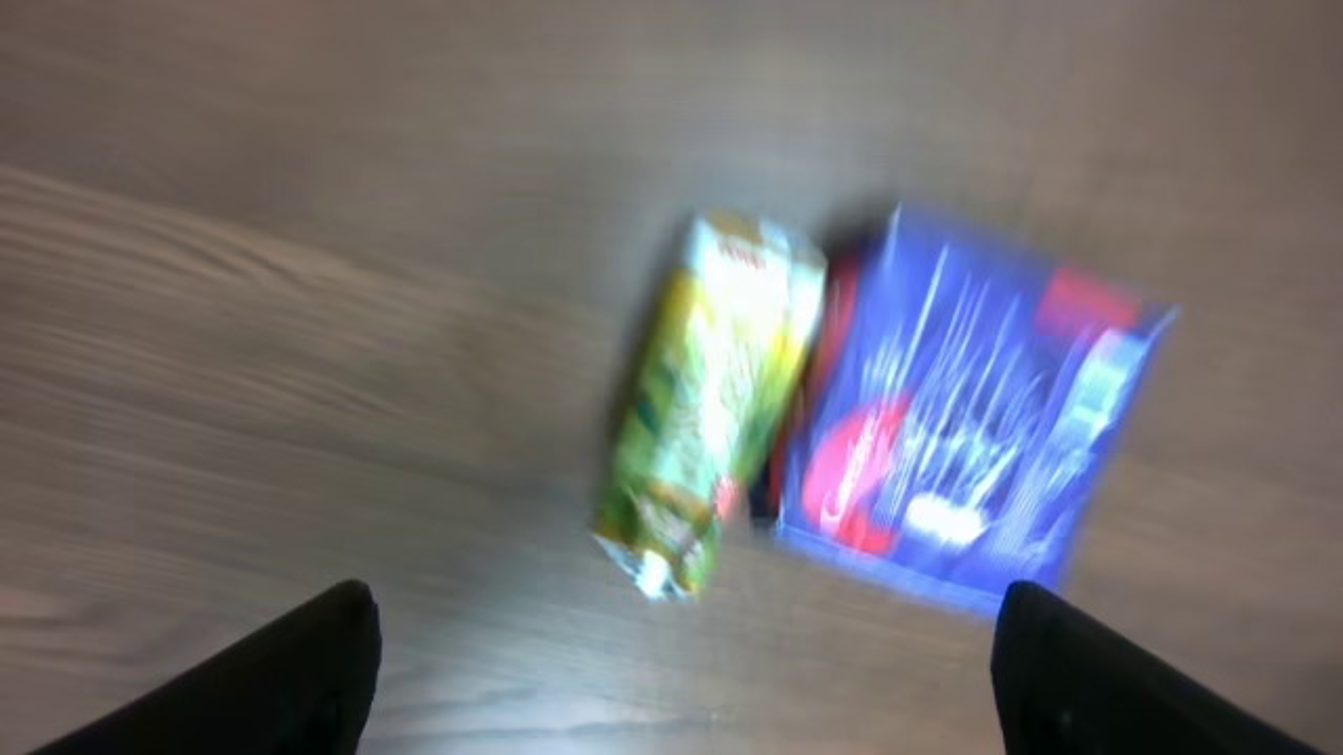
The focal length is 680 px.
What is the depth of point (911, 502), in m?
0.235
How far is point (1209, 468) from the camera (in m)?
0.307
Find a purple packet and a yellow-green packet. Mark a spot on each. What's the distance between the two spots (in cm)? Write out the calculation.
Purple packet: at (949, 449), depth ≈ 23.3 cm
Yellow-green packet: at (739, 313), depth ≈ 23.9 cm
Gap in the image plane ≈ 8.6 cm
Depth gap = 23.9 − 23.3 = 0.6 cm
Distance = √(gap in the image plane² + depth gap²) = √(8.6² + 0.6²) = 8.6 cm
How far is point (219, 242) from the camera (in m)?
0.261
